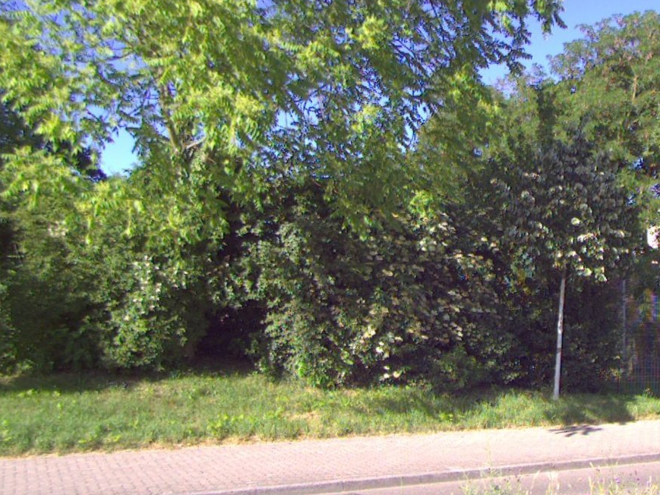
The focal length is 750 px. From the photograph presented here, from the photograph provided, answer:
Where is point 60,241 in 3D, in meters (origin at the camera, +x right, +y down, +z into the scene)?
(-4.54, -0.04, 13.74)

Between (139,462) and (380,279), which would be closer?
(139,462)

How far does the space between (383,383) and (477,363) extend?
6.39ft

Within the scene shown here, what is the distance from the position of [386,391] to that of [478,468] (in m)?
4.80

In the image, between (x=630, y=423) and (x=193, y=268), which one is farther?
(x=193, y=268)

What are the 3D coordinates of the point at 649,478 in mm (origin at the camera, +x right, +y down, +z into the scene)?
(3753, 2597, 8179)

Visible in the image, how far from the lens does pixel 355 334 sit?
14.2m

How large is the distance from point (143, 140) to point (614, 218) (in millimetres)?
9341

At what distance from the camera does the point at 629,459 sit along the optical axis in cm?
972

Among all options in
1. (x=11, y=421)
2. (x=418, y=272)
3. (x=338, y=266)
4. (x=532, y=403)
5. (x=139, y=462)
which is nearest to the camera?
(x=139, y=462)

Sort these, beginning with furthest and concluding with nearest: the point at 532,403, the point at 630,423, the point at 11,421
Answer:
the point at 532,403 > the point at 630,423 > the point at 11,421

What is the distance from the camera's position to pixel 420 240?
1473 cm

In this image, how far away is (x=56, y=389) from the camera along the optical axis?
505 inches

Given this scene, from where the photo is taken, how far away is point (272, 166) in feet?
49.1

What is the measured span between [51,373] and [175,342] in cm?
208

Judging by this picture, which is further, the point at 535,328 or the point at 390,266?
the point at 535,328

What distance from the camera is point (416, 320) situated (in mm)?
14688

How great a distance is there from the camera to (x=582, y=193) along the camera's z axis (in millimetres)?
14472

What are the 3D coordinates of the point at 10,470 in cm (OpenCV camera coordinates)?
(-357, 244, 887)

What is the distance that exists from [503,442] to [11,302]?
8390 millimetres

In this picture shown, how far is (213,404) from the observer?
12.7 metres

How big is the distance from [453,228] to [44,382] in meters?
8.46

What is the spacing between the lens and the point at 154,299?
13.7 meters
